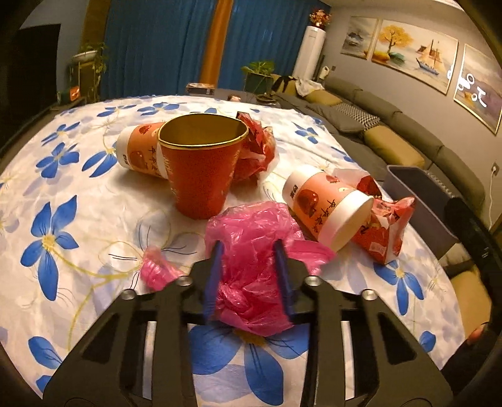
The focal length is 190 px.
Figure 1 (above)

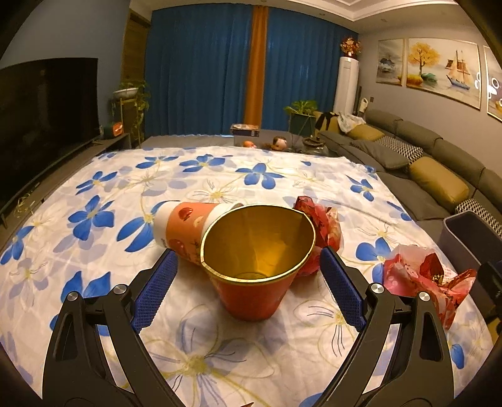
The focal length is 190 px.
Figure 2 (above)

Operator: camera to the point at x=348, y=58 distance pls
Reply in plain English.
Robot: It's about 217.0 centimeters away.
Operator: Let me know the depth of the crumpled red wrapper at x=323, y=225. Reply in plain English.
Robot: The depth is 15.1 centimeters.
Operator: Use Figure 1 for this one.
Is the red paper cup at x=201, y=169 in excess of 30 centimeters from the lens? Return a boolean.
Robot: false
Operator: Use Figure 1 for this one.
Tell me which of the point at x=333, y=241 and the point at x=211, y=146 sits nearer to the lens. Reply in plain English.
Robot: That's the point at x=211, y=146.
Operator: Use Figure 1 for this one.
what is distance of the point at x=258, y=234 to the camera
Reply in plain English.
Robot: The depth is 12.1 centimeters.
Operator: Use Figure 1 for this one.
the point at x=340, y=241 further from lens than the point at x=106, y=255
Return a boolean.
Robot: true
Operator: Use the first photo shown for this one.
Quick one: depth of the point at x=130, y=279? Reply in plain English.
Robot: Close to 11.6 centimeters.
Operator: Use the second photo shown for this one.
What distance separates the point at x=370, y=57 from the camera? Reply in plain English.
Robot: Close to 200.2 centimeters.
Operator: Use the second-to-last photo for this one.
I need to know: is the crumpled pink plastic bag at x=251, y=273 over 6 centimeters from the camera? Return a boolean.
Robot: true
